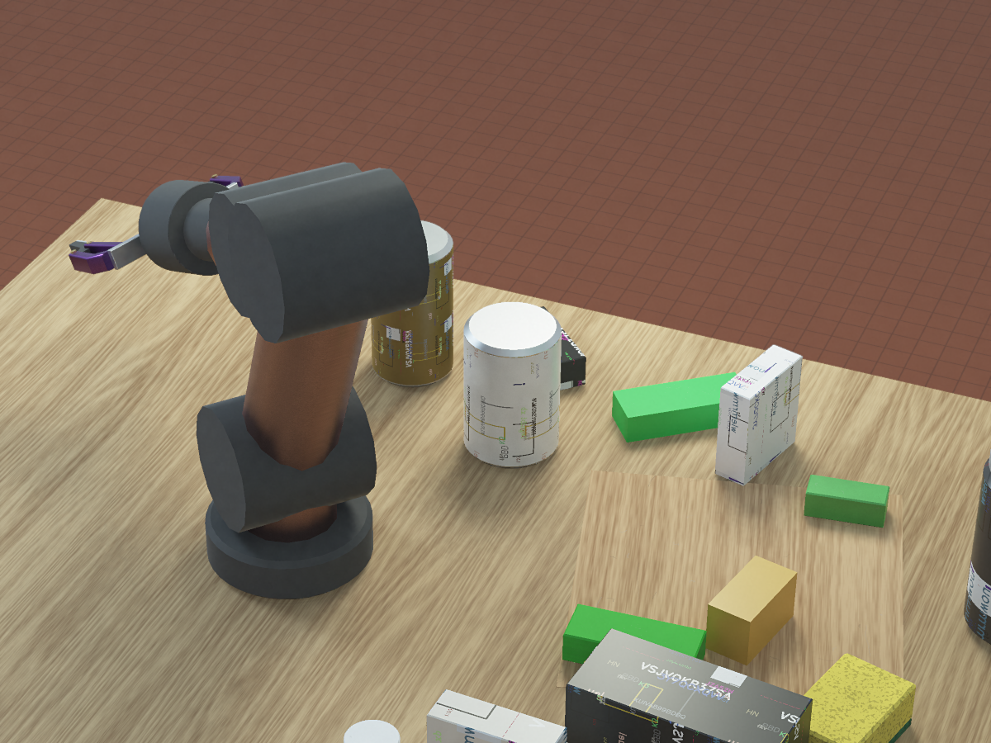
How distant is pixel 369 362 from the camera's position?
2.108 metres

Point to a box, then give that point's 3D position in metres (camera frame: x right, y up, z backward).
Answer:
(758,414), at (0.198, -0.033, -1.947)

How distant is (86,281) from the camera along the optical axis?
86.91 inches

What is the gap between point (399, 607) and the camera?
184.9 cm

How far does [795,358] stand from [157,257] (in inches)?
19.46

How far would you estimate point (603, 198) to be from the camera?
3560 millimetres

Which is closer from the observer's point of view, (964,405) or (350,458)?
(350,458)

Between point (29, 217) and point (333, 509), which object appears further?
point (29, 217)

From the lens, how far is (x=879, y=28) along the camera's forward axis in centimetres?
399.6

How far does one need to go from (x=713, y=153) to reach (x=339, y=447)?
1930 millimetres

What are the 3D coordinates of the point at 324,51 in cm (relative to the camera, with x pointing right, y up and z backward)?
(-26.0, 48.5, -391.9)

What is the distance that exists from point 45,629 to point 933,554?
64.7 cm

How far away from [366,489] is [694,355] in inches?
15.09

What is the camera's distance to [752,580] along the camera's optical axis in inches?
71.39

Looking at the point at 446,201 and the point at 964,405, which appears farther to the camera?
the point at 446,201

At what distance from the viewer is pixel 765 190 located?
3.581 meters

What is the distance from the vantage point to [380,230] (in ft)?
5.356

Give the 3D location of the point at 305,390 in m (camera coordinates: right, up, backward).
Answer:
(-0.127, -0.013, -1.730)
